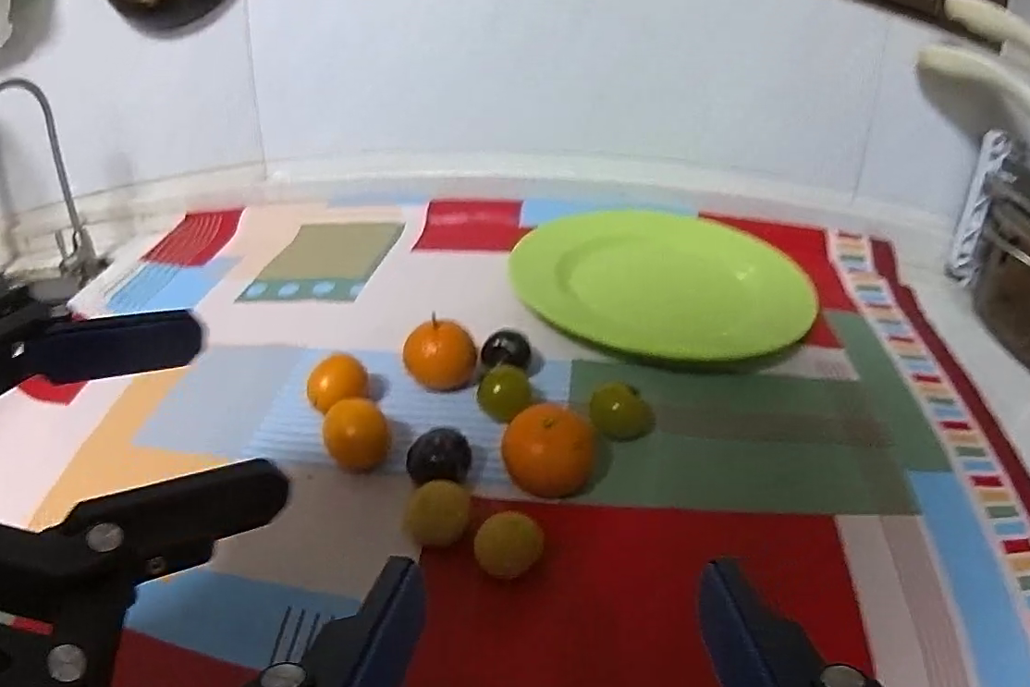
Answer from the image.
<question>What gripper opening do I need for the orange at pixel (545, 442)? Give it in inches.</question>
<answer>1.6 in.</answer>
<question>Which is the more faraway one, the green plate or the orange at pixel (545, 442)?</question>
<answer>The green plate.</answer>
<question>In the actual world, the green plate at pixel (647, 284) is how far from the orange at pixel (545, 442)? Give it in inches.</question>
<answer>8.1 in.</answer>
